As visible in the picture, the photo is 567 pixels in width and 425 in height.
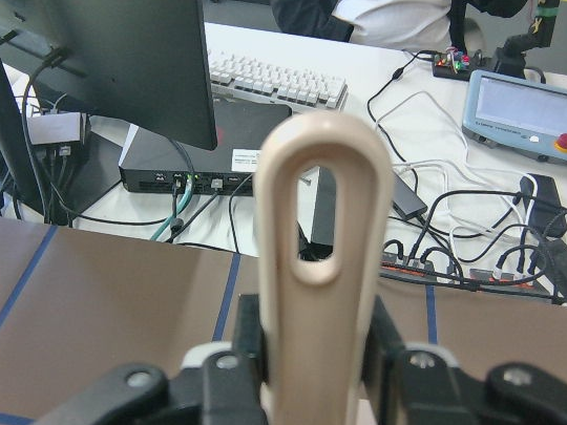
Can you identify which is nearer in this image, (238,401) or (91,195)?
(238,401)

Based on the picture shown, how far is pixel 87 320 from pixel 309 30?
37.32 inches

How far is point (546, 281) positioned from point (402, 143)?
0.331 m

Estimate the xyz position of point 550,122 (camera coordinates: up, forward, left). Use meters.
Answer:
(0.168, 0.913, -0.497)

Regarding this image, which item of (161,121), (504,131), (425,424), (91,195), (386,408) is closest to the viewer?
(425,424)

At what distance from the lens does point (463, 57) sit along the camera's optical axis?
1.053m

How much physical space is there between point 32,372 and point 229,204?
1.055ft

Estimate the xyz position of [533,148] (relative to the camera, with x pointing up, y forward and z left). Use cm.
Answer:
(11.1, 85.0, -43.4)

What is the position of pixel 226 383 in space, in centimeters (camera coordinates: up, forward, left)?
(-3.5, 9.8, 1.2)

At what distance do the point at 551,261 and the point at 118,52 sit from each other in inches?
24.32

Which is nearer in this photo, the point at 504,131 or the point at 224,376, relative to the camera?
the point at 224,376

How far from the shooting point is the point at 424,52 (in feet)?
3.609

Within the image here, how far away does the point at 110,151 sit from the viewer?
0.789 metres

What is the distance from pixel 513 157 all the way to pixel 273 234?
2.814ft

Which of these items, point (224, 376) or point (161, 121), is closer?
point (224, 376)

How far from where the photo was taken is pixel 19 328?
1.762 ft

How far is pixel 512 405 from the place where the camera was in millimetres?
99

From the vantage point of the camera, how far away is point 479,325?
1.945ft

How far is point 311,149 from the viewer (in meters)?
0.109

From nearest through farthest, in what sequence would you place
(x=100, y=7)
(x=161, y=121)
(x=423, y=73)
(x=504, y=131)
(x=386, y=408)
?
(x=386, y=408)
(x=100, y=7)
(x=161, y=121)
(x=504, y=131)
(x=423, y=73)

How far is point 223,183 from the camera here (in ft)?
2.354

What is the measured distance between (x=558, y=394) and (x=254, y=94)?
84.2 cm

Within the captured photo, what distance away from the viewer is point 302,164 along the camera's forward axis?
0.372 feet
